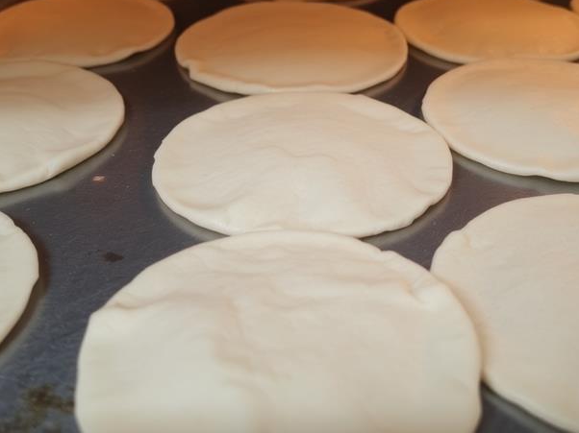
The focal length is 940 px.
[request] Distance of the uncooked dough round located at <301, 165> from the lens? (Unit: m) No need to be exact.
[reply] 0.32 meters
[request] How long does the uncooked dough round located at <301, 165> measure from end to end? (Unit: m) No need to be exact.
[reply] 0.10 meters
